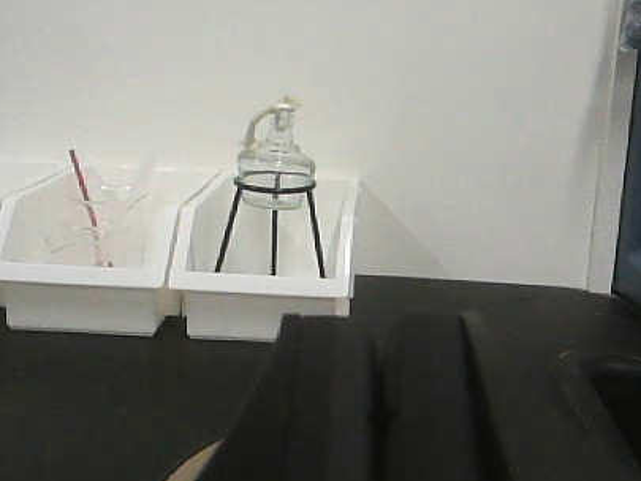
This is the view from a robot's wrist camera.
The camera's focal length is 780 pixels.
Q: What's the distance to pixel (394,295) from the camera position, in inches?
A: The camera is 33.2in from pixel (394,295).
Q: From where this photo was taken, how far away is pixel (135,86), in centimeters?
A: Close to 86.6cm.
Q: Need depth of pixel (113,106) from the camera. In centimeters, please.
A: Roughly 87.4cm.
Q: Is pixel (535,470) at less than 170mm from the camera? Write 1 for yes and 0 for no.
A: 1
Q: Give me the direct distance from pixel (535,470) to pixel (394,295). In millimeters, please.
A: Just about 768mm.
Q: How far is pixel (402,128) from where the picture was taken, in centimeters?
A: Estimated at 85.4cm.
